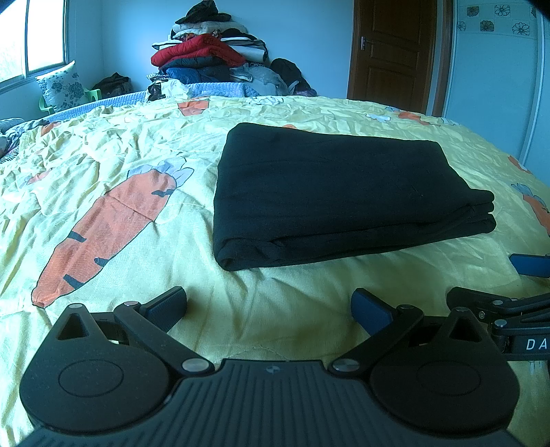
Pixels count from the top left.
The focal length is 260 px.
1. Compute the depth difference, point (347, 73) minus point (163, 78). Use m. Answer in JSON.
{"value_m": 0.600}
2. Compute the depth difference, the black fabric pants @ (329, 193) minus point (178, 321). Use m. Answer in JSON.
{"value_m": 0.073}
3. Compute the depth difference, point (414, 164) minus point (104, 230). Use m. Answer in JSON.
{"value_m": 0.056}
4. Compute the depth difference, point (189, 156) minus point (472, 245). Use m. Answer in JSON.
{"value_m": 0.121}
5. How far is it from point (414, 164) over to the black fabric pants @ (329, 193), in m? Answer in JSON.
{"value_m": 0.127}
